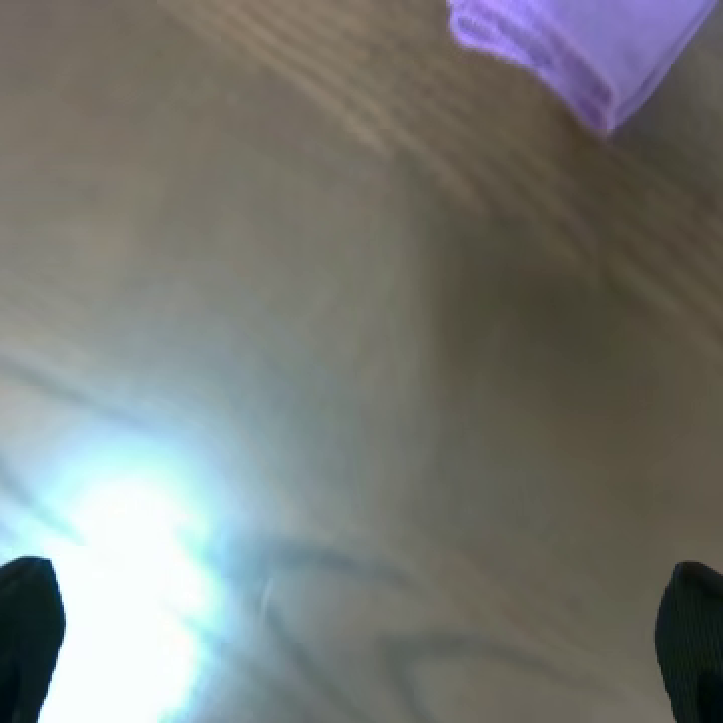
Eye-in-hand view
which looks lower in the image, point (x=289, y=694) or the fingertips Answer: Point (x=289, y=694) is lower in the image.
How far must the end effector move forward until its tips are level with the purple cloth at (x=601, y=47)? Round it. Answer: About 26 cm, forward only.
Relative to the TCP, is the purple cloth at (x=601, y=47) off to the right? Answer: yep
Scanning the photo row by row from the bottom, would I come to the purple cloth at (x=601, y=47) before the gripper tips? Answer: Nope.
